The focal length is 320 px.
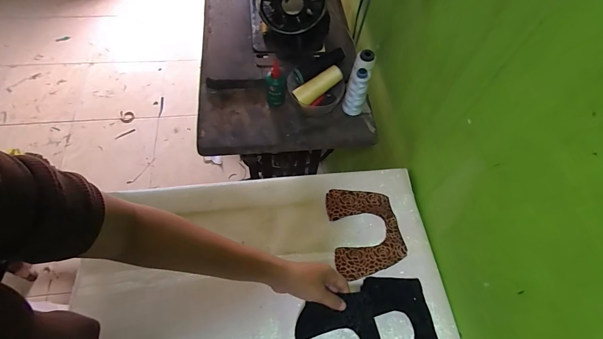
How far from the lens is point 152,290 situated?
0.516 m

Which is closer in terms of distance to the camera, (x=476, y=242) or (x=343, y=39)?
(x=476, y=242)

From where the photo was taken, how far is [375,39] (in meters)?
0.778

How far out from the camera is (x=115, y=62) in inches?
66.60

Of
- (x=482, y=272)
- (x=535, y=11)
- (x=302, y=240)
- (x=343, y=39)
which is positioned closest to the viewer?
(x=535, y=11)

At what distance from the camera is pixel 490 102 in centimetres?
41.3

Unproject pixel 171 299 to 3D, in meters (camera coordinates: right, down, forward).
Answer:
(-0.209, 0.209, 0.509)

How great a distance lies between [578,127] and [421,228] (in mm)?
329

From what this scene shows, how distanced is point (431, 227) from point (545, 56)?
32.8 cm

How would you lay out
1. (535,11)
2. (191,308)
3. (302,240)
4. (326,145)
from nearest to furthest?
(535,11), (191,308), (302,240), (326,145)

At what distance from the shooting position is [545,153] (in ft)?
1.088

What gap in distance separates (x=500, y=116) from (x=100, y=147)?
5.168 feet

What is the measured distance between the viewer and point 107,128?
4.919 feet

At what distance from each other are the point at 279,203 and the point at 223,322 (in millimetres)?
216

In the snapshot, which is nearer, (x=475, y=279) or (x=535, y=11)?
(x=535, y=11)

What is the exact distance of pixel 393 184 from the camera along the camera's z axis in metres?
0.613

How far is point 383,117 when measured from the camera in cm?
77.2

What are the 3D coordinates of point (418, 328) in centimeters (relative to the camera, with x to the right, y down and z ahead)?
(18.4, 24.9, 49.7)

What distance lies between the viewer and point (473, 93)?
0.440 m

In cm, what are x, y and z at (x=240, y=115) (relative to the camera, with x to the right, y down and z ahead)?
(-13.6, -12.1, 70.6)

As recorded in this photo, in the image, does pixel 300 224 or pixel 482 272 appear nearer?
pixel 482 272

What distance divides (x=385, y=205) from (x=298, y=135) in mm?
236

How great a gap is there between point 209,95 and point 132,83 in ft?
3.874
